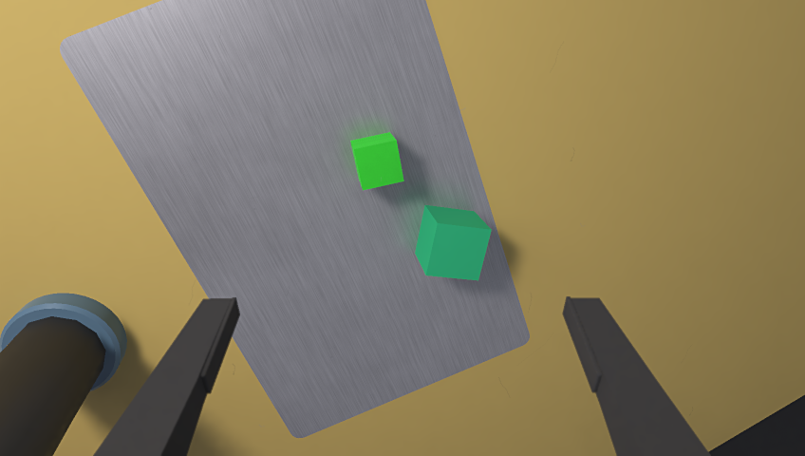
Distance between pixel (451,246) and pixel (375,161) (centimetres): 9.3
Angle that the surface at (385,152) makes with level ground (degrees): 0
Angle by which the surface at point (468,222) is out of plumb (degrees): 1
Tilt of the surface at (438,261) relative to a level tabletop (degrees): 0
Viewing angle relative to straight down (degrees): 23
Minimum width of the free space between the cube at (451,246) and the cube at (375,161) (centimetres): 4.1
